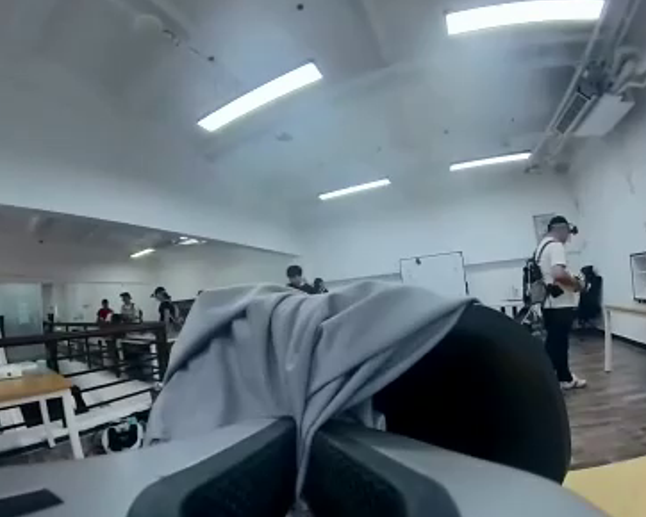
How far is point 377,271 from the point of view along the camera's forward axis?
5.42 metres

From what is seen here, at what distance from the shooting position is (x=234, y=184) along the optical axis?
15.677 feet

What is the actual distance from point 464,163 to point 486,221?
4.068ft

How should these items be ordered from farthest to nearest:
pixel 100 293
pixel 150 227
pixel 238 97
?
pixel 100 293 > pixel 150 227 > pixel 238 97

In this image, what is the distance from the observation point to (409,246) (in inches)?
204.57

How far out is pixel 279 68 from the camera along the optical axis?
2830 mm

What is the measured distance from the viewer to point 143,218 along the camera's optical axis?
3.35 metres

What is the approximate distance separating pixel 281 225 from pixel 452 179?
11.681 ft

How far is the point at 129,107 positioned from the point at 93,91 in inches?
20.19

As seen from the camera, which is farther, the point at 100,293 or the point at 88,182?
the point at 100,293

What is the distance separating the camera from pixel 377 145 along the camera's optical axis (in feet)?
14.53

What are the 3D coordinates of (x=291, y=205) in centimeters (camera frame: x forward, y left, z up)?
(610.5, 70.2, 121.0)

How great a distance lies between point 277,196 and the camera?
5622 mm

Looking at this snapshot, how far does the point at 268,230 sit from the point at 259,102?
3.30 m

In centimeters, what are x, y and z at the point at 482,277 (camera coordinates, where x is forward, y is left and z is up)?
(454.5, -290.0, -28.7)

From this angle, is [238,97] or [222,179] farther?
[222,179]

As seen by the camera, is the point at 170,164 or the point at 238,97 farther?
the point at 170,164

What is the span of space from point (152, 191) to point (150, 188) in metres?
0.06

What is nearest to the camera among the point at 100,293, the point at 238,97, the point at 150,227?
the point at 238,97

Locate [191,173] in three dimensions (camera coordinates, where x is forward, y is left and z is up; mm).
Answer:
(4037, 2099, 1421)

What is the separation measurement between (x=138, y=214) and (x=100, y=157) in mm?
924

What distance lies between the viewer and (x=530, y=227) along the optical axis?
4.13 m

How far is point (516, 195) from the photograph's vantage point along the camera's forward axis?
4282mm
